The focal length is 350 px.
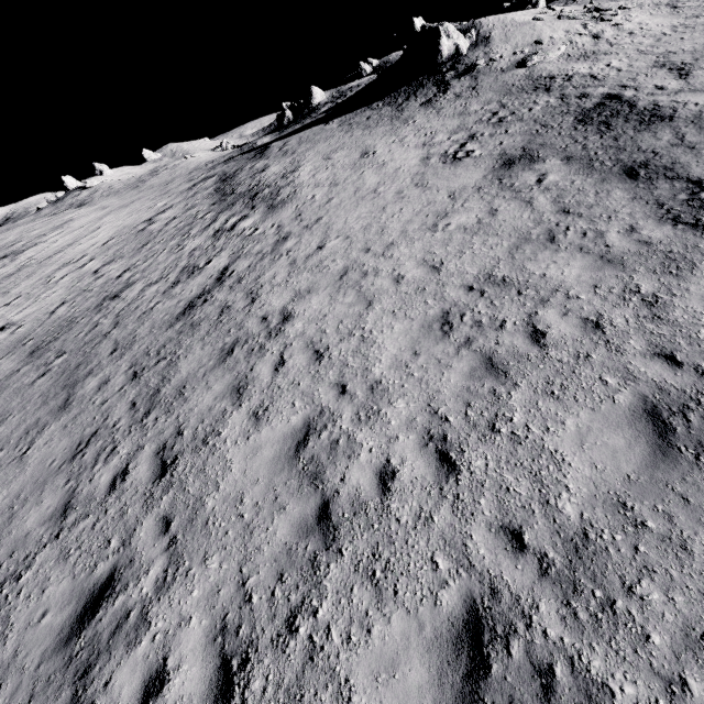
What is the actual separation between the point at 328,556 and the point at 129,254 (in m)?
19.3

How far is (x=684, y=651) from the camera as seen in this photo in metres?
3.50

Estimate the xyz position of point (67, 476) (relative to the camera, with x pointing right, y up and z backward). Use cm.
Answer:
(-644, -283, -797)

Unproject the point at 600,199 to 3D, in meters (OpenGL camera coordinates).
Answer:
(7.05, 4.33, -10.01)

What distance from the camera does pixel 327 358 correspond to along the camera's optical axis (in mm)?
8445

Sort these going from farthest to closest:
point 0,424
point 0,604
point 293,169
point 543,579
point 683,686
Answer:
1. point 293,169
2. point 0,424
3. point 0,604
4. point 543,579
5. point 683,686

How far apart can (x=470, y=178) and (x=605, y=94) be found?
882 centimetres

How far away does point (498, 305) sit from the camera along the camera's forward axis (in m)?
8.09

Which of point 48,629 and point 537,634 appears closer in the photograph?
point 537,634

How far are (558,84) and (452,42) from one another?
1192 centimetres

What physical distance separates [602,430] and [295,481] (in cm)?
505

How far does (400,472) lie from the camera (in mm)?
5832

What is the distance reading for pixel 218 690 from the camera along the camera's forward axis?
173 inches

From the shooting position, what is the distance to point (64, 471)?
8133mm

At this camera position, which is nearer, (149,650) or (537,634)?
(537,634)

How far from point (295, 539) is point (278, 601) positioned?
0.81m

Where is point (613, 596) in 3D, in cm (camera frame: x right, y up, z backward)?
(295, -276, -397)

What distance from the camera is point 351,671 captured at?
13.6 ft

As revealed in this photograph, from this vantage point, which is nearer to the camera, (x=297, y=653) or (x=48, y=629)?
(x=297, y=653)

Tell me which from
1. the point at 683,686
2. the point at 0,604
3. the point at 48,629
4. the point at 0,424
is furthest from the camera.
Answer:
the point at 0,424

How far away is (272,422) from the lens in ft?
24.4

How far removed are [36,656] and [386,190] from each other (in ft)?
52.9

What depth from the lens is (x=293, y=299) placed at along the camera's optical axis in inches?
425
